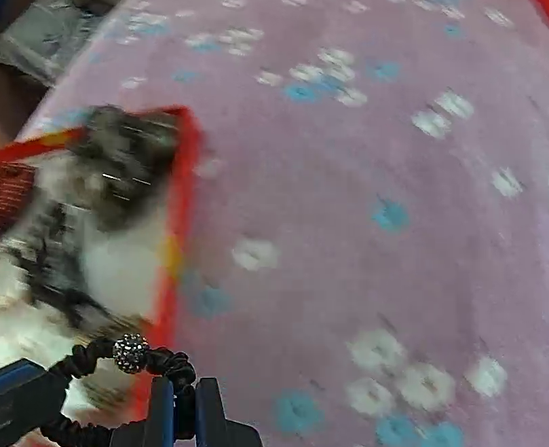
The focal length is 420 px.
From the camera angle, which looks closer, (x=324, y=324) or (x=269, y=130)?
(x=324, y=324)

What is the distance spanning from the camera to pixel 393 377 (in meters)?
0.203

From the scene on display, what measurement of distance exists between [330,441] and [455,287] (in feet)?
0.363

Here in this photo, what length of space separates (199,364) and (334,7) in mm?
394

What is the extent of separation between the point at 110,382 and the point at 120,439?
0.476 feet

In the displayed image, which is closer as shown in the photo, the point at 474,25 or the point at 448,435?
the point at 448,435

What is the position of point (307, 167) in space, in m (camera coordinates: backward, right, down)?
(-0.294, 0.024, -0.040)

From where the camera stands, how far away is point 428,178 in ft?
0.889

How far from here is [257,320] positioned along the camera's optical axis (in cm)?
23.5

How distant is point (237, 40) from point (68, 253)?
288mm

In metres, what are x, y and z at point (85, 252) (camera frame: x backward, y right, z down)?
(-0.282, -0.137, 0.019)

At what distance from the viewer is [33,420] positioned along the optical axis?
10.7cm

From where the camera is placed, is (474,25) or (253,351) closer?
(253,351)

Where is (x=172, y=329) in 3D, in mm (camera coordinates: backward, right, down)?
(-240, -61, 64)

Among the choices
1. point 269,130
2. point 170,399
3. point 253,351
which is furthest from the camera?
point 269,130

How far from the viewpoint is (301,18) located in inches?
16.54

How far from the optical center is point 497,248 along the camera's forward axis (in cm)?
23.2

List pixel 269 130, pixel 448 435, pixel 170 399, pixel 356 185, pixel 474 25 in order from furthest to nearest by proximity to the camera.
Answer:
pixel 474 25 > pixel 269 130 > pixel 356 185 > pixel 448 435 > pixel 170 399

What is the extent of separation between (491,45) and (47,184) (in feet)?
1.451

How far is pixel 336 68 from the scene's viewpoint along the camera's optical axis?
0.356 metres

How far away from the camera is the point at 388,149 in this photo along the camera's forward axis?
0.291m

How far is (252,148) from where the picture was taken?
1.036 feet

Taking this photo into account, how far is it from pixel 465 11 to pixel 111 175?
40.3 cm
